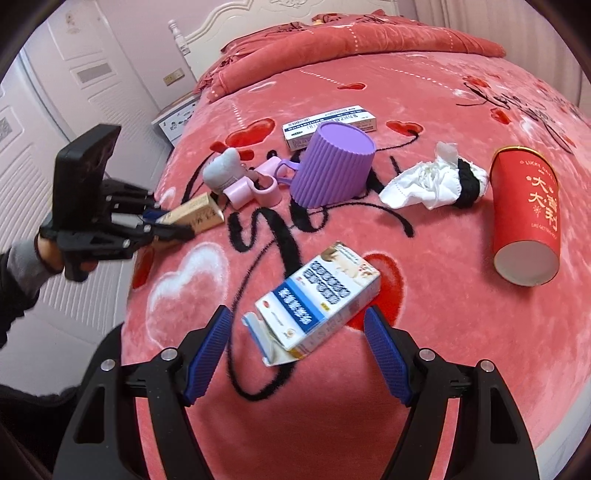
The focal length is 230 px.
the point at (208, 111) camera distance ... 52.8 cm
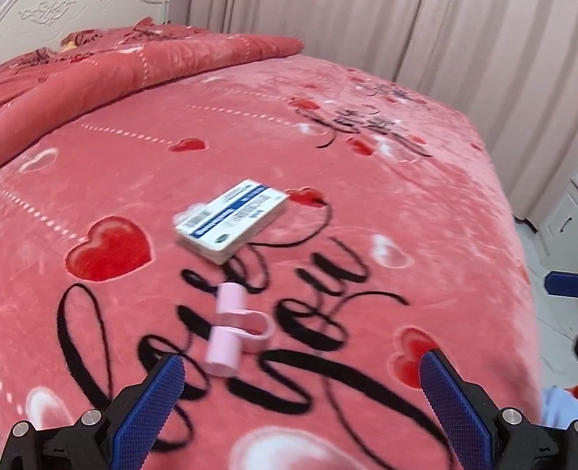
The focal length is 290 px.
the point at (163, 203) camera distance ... 30.9 cm
